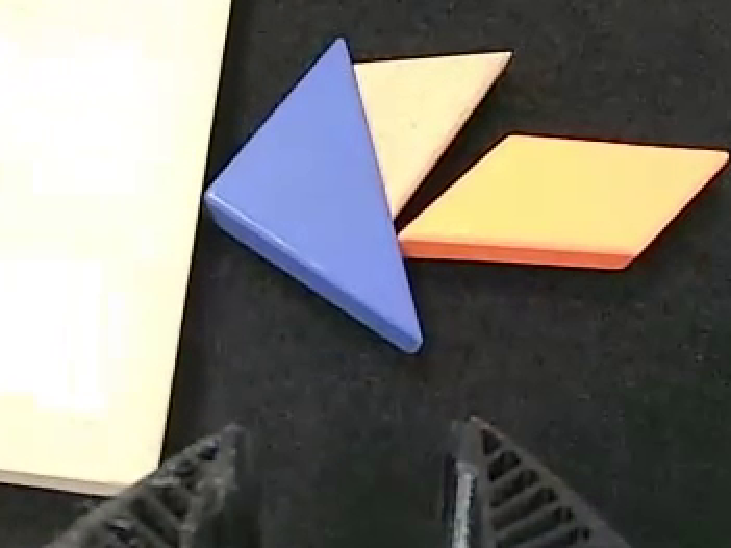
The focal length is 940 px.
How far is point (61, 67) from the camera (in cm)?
17.9
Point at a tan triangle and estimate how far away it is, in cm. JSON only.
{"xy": [421, 101], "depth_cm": 18.8}
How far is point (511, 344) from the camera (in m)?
0.18
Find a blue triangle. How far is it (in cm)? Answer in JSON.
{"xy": [303, 198], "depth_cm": 17.5}
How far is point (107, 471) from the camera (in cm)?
15.6
